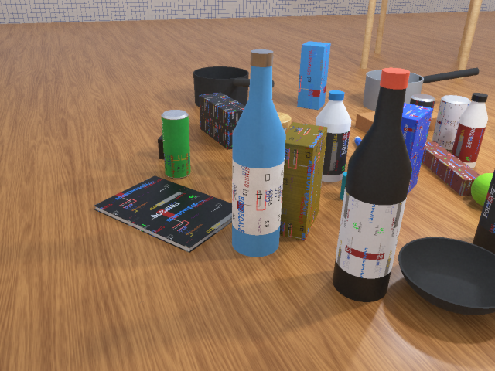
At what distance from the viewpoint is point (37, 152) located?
1.029 m

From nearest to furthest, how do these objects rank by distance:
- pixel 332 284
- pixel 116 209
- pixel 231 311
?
pixel 231 311, pixel 332 284, pixel 116 209

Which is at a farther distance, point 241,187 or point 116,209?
point 116,209

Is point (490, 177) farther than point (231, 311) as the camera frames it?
Yes

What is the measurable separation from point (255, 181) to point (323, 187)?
1.011 feet

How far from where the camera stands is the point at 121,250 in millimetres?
697

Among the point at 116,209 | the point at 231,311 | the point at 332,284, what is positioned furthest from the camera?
the point at 116,209

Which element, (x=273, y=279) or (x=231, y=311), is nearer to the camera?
(x=231, y=311)

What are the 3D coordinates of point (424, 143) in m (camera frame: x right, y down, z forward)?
(0.345, -0.082, 0.874)

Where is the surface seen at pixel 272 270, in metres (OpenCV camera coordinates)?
(0.037, 0.126, 0.658)

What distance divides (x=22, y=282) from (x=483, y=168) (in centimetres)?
94.0

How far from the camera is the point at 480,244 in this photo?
0.711 m

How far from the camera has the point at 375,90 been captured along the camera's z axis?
1341 mm

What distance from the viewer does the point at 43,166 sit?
0.963 meters

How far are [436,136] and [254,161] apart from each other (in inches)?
26.15

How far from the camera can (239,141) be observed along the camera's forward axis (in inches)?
24.19

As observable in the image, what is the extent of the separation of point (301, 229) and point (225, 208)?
152 millimetres

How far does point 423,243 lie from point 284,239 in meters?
0.213

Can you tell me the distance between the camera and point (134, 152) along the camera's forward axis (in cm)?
104.0

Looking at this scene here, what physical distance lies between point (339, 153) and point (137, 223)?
1.370 feet

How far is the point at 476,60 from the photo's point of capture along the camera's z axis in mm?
2101

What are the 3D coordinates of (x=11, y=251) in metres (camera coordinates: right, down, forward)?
(-0.363, 0.102, 0.687)

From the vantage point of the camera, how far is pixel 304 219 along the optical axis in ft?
2.333
